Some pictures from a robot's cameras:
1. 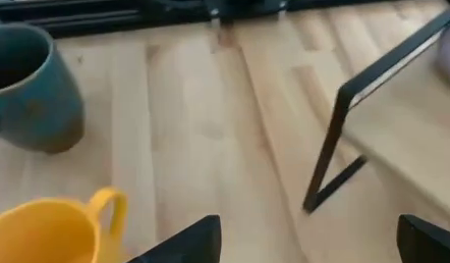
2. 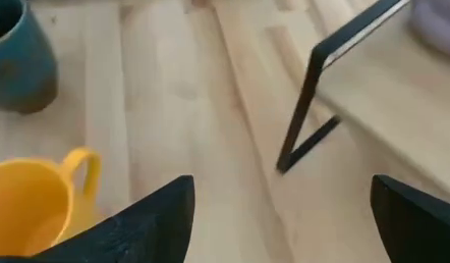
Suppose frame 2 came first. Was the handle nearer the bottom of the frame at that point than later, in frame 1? no
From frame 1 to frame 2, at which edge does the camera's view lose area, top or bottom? top
